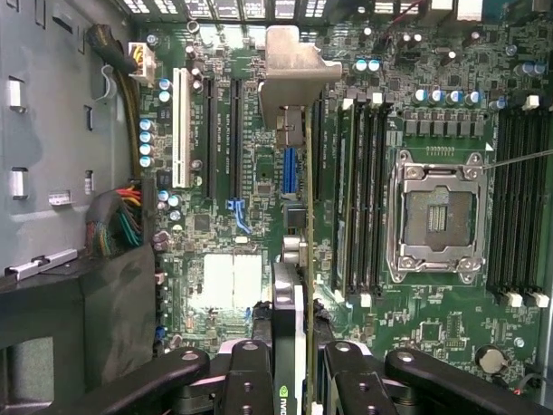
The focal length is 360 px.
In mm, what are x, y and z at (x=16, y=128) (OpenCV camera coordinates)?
(-113, -34, 152)

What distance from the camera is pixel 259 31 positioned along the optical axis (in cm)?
26.6

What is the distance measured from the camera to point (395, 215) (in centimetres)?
27.5

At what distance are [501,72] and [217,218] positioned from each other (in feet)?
0.80

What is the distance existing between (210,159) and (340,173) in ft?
0.33

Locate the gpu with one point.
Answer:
(296, 260)

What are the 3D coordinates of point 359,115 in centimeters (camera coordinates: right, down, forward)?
(6.2, -6.9, 26.7)

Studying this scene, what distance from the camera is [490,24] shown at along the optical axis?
0.27 meters

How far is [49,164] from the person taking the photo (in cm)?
17.4

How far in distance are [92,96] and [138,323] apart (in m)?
0.14

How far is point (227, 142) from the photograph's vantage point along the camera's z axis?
0.890 ft

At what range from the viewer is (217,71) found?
0.27 m

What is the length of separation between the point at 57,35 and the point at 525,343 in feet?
1.27

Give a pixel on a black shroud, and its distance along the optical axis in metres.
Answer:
(65, 323), 0.156 metres

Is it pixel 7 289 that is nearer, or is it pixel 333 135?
pixel 7 289

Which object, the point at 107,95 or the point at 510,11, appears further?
the point at 510,11

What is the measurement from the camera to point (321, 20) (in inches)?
10.23

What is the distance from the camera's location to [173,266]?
278mm

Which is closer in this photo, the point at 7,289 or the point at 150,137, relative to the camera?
the point at 7,289
